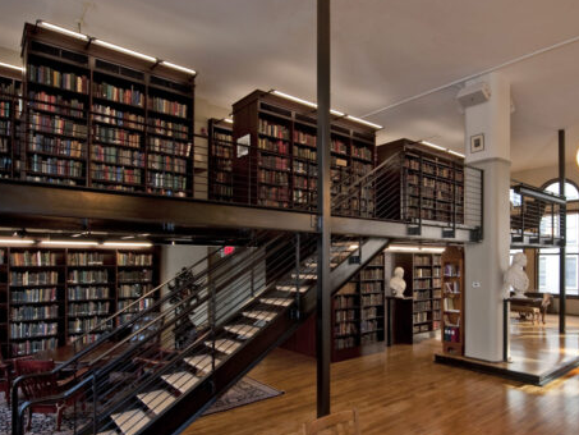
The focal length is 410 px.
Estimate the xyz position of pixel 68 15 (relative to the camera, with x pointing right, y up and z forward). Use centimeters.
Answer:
(-271, 247, 570)

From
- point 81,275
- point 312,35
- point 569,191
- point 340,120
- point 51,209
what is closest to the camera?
point 51,209

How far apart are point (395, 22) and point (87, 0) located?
377 cm

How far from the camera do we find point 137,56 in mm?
6424

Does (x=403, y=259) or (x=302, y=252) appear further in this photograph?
(x=403, y=259)

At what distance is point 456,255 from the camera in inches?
282

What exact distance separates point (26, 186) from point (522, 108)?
327 inches

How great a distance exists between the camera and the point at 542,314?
33.3ft

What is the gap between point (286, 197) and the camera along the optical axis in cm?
733

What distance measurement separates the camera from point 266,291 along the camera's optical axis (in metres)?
4.89

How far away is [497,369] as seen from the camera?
5934 mm

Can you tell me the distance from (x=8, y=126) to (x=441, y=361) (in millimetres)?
7417

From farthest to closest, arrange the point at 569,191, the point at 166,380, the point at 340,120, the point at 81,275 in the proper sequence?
the point at 569,191
the point at 340,120
the point at 81,275
the point at 166,380

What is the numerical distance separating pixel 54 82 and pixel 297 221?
4007 millimetres

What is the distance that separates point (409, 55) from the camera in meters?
6.26

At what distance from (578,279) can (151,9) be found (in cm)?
1291

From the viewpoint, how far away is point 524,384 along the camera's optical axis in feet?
18.0

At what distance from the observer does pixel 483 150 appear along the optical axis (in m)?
6.61

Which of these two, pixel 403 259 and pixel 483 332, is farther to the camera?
pixel 403 259

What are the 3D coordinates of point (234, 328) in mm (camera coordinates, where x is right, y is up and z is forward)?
(-608, -1294, 4689)

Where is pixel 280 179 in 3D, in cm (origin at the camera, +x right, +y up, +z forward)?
(-11, 63, 739)

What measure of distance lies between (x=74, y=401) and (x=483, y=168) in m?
6.59

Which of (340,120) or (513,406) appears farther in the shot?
(340,120)
